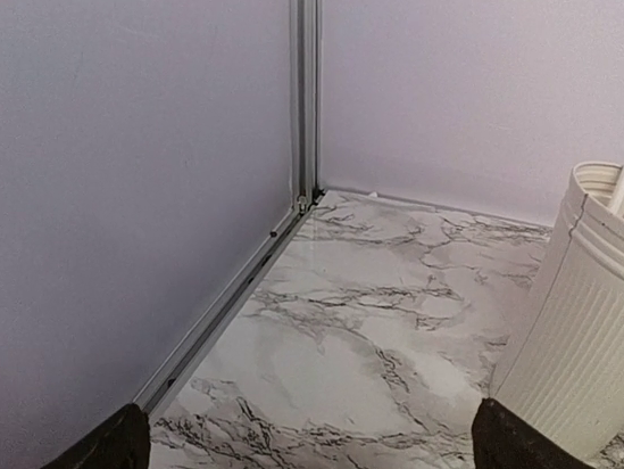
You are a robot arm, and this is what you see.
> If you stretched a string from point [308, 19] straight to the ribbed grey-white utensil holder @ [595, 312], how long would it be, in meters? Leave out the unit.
0.426
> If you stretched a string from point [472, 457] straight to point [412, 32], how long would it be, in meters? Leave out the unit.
0.427
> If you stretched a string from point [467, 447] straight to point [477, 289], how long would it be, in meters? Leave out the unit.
0.160
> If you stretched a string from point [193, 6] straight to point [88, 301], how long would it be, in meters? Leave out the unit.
0.234
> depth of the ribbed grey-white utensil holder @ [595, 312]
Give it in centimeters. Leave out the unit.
14.0
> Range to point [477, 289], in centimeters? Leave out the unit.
32.4
